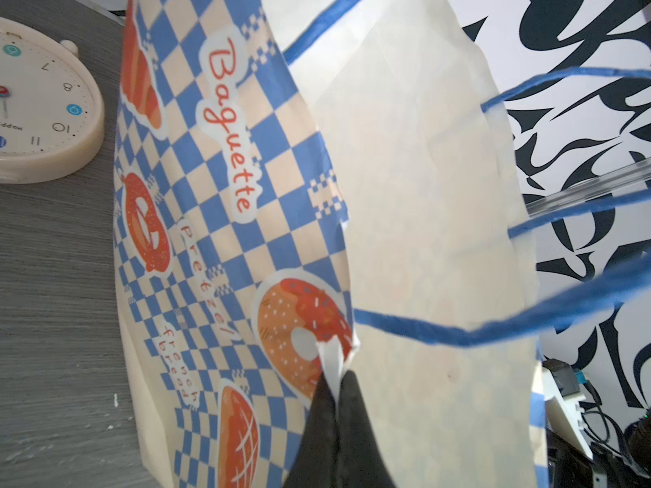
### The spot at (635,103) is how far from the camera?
46.6 cm

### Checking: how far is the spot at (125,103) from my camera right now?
12.4 cm

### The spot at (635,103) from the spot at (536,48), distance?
27.0 cm

